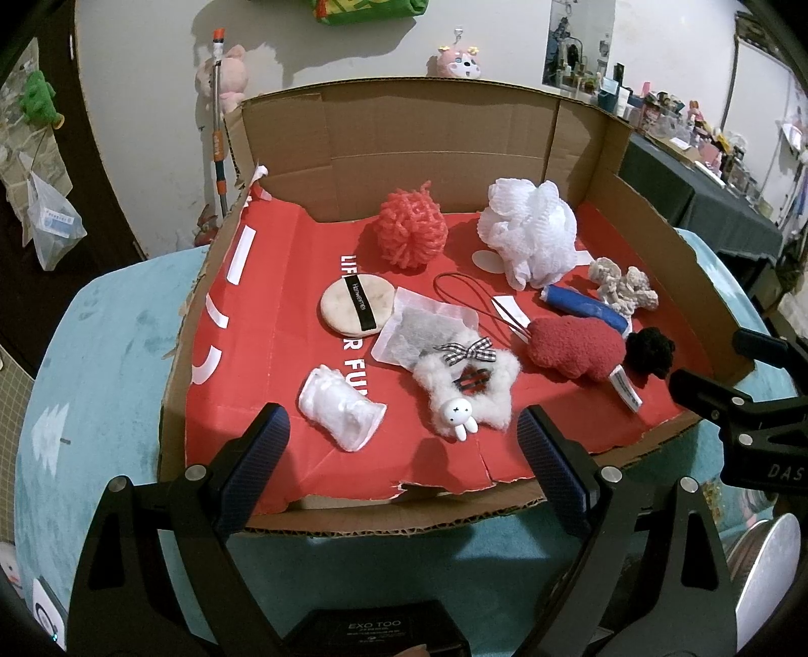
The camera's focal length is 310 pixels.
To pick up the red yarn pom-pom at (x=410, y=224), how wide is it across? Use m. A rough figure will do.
0.05 m
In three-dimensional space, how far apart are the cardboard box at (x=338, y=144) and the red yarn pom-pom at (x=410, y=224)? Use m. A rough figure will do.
0.11 m
